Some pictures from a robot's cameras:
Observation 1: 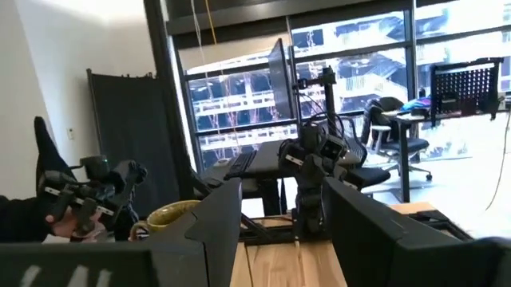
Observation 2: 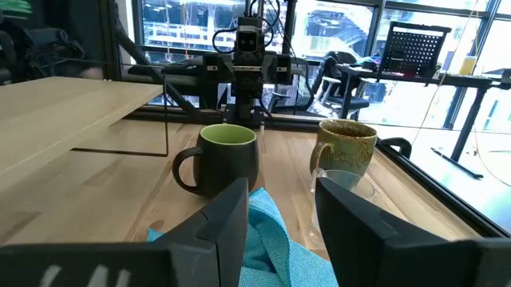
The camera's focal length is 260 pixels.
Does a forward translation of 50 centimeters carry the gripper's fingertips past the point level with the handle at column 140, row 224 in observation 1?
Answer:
Yes
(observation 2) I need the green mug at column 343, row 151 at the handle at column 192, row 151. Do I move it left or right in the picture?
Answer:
Left
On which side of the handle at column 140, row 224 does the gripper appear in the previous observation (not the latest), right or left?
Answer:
Right
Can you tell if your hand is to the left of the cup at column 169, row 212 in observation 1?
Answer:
No
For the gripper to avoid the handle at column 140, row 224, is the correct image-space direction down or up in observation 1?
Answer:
Up
